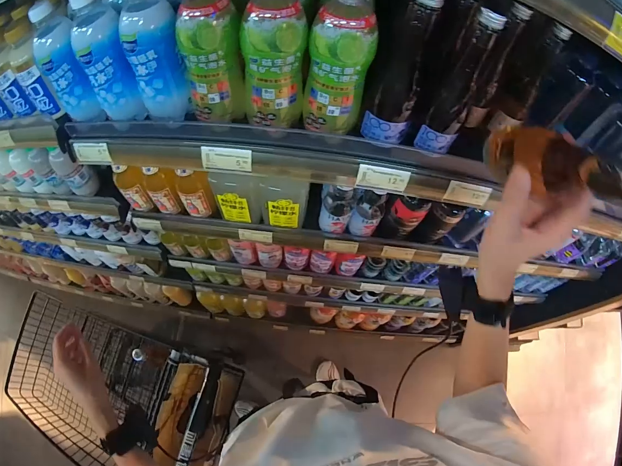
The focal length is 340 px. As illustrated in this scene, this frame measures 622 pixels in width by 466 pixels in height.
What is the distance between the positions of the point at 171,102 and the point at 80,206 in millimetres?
413

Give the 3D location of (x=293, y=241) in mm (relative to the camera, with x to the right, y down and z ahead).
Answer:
(-34, 17, 643)

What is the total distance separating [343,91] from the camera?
0.32 m

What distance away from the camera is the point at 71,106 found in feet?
1.08

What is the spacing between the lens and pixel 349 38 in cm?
26.1

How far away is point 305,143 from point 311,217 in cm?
27.6

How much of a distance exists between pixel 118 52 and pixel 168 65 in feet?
0.21

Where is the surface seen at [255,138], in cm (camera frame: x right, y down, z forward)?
(-6.7, -11.5, 39.2)

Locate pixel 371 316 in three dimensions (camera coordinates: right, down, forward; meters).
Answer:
(0.228, 0.315, 1.218)

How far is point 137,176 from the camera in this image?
20.61 inches

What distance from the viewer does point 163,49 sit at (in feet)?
0.96

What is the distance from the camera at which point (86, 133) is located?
0.38 metres

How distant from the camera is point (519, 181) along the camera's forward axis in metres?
0.23

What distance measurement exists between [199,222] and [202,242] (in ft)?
0.57

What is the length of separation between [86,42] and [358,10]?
10.96 inches

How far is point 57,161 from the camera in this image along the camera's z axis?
1.503 ft

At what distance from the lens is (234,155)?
400 mm
